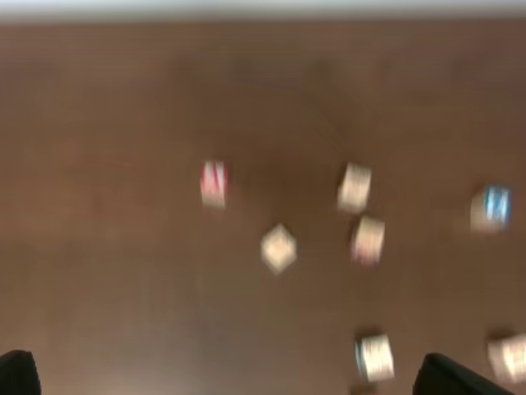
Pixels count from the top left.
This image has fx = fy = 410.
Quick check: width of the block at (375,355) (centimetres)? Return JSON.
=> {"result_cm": 3.7}
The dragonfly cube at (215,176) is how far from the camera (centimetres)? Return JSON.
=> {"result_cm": 50.8}
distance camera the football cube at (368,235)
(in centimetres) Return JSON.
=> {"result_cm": 50.4}
